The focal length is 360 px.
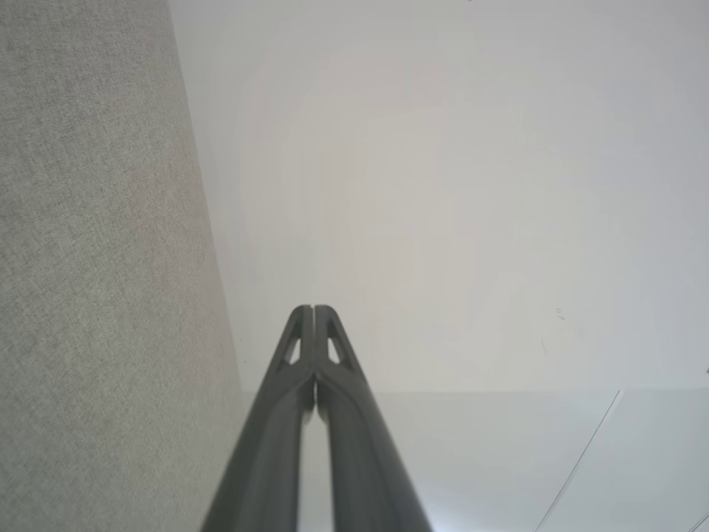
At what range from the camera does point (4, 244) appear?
127mm

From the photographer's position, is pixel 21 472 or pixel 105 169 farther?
pixel 105 169

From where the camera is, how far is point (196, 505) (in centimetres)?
30.9

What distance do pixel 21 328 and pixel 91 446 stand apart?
0.08 m

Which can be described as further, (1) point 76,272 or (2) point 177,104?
(2) point 177,104

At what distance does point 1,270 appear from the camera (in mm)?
126

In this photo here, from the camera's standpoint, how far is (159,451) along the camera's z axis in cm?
24.4

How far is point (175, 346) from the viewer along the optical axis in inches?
10.65

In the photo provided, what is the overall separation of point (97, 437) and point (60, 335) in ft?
0.22

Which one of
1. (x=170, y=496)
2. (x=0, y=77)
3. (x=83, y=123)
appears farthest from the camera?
(x=170, y=496)

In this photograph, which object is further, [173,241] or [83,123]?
[173,241]

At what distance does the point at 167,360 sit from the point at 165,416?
0.04m

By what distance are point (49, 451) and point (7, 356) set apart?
5.4 centimetres

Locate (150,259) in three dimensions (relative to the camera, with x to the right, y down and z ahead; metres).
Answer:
(-0.143, -0.004, 0.236)

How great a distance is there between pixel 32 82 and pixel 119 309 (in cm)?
12.4

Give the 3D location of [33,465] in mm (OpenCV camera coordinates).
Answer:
(-142, 89, 142)

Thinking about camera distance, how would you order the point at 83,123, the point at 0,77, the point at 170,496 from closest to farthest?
the point at 0,77 → the point at 83,123 → the point at 170,496

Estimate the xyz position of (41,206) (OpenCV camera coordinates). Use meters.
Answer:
(-0.141, -0.027, 0.144)

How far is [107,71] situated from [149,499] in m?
0.28

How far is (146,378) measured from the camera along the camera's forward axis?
0.23m

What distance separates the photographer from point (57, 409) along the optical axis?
15.5 cm

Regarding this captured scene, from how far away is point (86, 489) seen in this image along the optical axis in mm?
173

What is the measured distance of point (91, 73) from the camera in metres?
0.18
